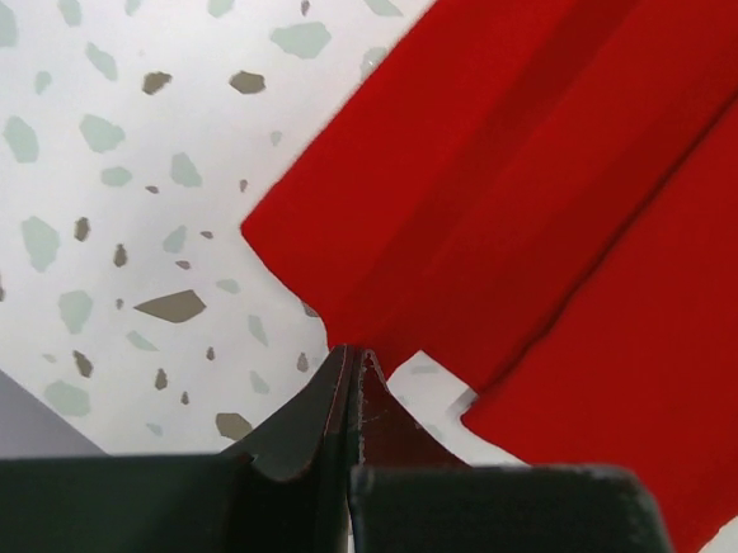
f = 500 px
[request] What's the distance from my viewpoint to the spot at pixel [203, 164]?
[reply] 20 centimeters.
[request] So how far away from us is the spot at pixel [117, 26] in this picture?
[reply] 19 centimeters.
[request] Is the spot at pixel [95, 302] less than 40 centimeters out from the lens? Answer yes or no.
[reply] Yes.
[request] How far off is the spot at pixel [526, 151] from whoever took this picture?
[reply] 17 centimeters.
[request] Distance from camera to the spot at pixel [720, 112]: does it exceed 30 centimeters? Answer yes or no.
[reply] No.
